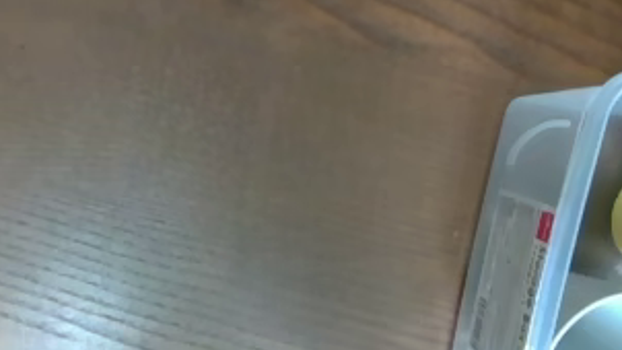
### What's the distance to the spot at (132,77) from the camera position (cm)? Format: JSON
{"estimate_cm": 31.5}

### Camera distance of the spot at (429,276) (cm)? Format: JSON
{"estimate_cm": 35.6}

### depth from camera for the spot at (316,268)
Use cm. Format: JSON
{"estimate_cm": 34.4}

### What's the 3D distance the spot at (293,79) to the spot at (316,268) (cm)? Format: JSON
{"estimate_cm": 9.7}

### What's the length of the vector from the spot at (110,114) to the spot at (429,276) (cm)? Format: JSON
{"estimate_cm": 18.3}

